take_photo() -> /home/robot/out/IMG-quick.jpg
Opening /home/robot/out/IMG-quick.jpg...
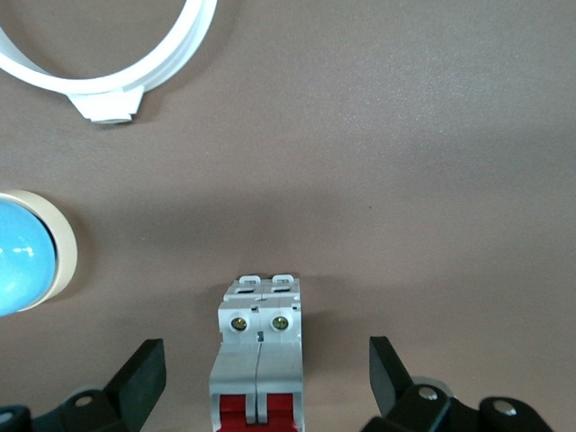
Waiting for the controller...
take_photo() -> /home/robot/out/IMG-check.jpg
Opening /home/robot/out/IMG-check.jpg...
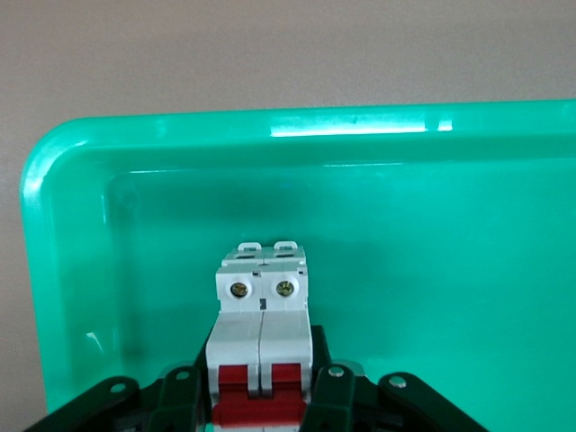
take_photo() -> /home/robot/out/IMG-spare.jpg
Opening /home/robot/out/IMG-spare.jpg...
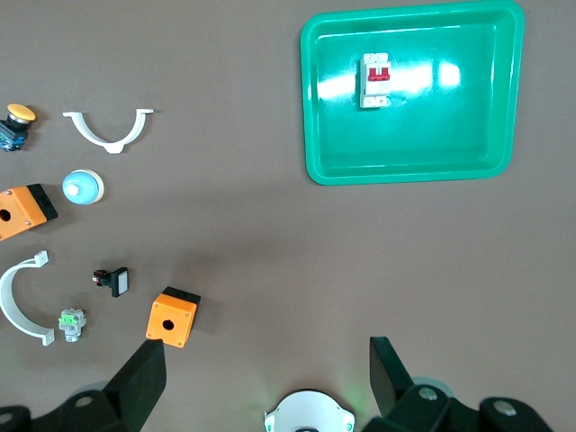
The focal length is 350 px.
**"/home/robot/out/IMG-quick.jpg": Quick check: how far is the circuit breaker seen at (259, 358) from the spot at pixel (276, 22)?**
~6.1 inches.

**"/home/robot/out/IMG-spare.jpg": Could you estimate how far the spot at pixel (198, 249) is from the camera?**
~26.0 inches.

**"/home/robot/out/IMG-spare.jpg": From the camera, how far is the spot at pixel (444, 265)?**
~25.2 inches.

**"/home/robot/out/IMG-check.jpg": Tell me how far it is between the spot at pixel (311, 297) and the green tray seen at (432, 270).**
~2.6 inches.

